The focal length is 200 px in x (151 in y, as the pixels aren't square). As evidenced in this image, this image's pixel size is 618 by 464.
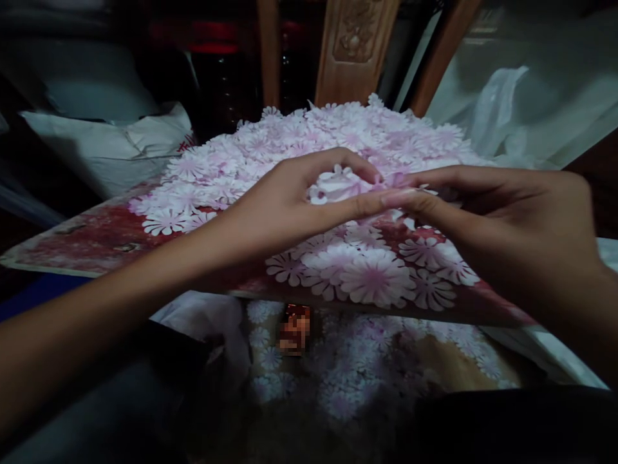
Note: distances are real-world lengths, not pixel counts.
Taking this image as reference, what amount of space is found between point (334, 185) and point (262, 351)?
2.023 ft

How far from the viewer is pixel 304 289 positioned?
0.197 meters

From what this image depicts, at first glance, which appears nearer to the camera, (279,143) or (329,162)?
(329,162)

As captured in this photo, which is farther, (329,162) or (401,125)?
(401,125)

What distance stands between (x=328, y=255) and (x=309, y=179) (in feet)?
0.372

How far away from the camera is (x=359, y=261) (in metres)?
0.197

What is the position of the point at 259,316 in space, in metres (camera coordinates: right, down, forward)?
(-0.147, 0.331, 0.594)

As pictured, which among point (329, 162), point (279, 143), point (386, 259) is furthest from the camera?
point (279, 143)

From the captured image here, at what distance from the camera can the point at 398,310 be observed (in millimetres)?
192

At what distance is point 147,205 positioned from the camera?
285mm

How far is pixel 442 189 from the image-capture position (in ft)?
0.475

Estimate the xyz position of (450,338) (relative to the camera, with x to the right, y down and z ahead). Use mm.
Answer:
(404, 405, 593)

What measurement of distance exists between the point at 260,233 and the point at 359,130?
1.284 feet

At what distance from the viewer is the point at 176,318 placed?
0.550m

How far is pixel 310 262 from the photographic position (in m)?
0.214

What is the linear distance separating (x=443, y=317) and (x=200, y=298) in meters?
0.617

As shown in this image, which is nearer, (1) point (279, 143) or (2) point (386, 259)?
(2) point (386, 259)

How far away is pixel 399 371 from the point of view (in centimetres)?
51.4

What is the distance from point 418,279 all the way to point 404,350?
1.723ft

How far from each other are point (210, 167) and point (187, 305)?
0.528 metres

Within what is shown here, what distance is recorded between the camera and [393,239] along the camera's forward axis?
0.896ft

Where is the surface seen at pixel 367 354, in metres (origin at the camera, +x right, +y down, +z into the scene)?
(0.154, 0.423, 0.534)

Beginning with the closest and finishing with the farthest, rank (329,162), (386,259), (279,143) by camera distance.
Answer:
(329,162) → (386,259) → (279,143)
